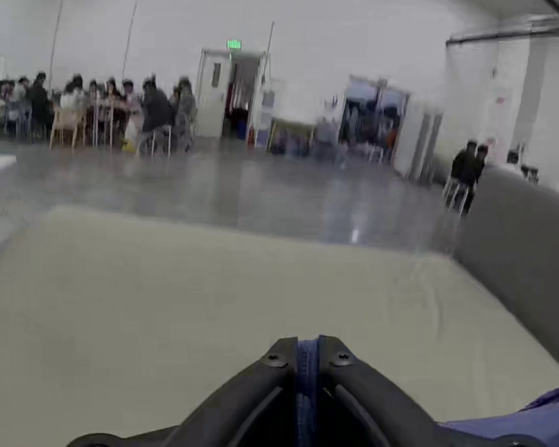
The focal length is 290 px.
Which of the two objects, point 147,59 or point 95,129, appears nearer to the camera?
point 95,129

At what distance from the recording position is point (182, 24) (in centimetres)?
545.5

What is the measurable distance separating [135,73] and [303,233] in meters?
6.06

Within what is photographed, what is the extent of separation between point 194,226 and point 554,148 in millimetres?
7926

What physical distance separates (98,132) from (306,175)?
12.684 feet

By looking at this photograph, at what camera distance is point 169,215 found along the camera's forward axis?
2.47 metres

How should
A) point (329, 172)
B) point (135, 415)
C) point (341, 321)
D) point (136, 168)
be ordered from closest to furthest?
point (135, 415) < point (341, 321) < point (136, 168) < point (329, 172)

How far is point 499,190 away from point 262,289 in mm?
1074

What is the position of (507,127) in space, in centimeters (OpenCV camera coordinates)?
(574.7, -243.1, 560.0)

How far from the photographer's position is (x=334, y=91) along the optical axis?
6.29 meters

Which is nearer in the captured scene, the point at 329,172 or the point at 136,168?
the point at 136,168

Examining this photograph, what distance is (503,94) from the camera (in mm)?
5631

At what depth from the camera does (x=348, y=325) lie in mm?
790

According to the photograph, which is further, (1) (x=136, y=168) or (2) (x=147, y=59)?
(2) (x=147, y=59)

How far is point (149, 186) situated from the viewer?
9.909ft

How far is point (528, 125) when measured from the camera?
17.392ft

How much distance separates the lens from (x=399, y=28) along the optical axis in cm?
563.7

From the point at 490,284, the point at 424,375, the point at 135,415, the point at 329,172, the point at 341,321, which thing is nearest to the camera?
the point at 135,415

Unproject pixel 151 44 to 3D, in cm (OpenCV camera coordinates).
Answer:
(-307.4, -411.4, 557.2)

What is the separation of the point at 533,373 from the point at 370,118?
7.02 m

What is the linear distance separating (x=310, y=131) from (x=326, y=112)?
0.79 metres

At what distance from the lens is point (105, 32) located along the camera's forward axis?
5.28m

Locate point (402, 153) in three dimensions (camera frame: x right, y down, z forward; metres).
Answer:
(2.986, -1.717, 6.547)
